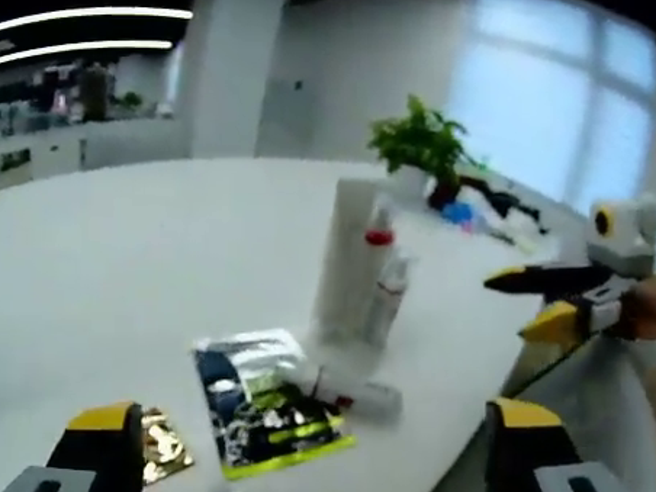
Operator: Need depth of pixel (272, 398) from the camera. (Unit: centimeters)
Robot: It's 25 centimeters away.
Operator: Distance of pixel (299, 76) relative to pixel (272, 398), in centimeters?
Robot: Looks like 342 centimeters.
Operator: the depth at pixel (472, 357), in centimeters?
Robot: 37 centimeters from the camera.
